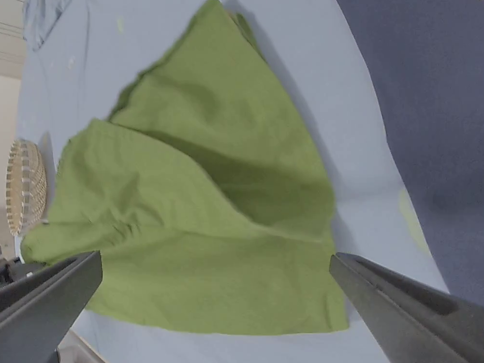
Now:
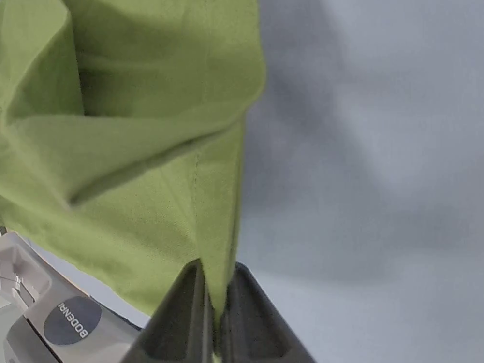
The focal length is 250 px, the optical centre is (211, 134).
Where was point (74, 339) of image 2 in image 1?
out of view
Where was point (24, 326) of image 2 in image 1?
out of view
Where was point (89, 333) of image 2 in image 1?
out of view
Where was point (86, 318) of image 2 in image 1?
out of view
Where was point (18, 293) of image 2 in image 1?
out of view
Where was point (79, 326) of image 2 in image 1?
out of view
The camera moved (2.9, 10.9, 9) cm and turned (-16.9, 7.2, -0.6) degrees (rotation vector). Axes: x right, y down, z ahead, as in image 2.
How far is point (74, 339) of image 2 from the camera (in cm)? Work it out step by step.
In image 1: out of view, so can't triangulate
Depth by eye ≈ 20.2 cm
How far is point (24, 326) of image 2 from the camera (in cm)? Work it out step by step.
In image 1: out of view, so can't triangulate
Depth by eye ≈ 21.8 cm
